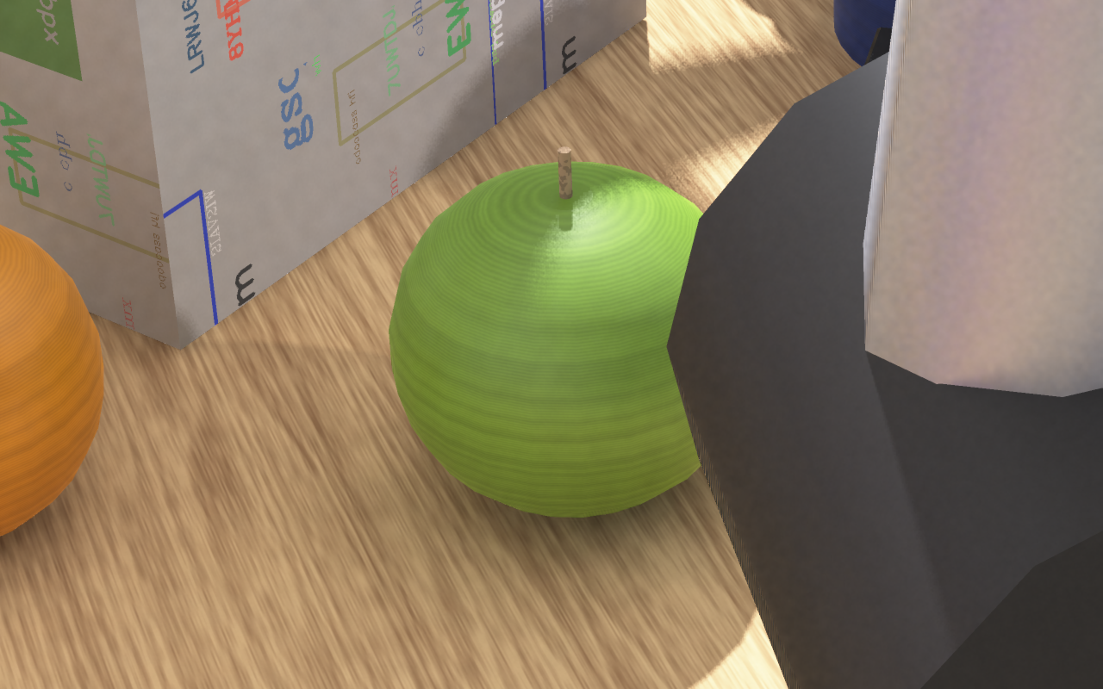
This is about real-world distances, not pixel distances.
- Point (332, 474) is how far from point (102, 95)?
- roughly 9.3 centimetres
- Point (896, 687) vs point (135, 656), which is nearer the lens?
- point (896, 687)
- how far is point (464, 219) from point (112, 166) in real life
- roughly 9.6 centimetres
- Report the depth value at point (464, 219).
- roughly 58.1 centimetres
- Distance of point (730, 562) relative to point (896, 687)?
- roughly 25.8 centimetres
